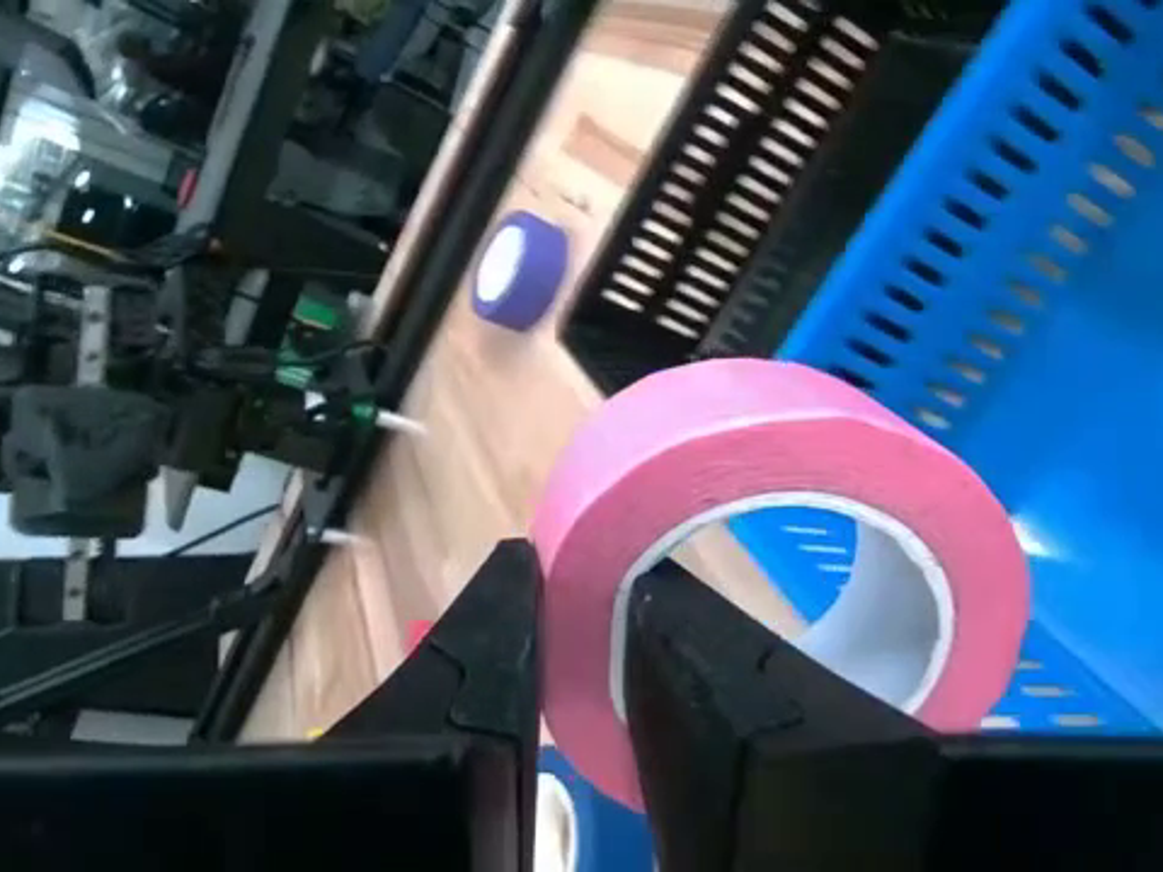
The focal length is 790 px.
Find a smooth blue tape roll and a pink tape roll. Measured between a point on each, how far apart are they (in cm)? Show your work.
Smooth blue tape roll: pixel (522, 270), depth ~ 40.9 cm
Pink tape roll: pixel (730, 437), depth ~ 8.9 cm
Offset in the image plane ~ 9.1 cm
Depth offset = 40.9 - 8.9 = 32.0 cm
Total distance = sqrt(offset in the image plane**2 + depth offset**2) = sqrt(9.1**2 + 32.0**2) = 33.3 cm
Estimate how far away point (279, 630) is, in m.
0.656
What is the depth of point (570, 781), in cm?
25.8
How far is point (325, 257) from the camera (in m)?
1.021
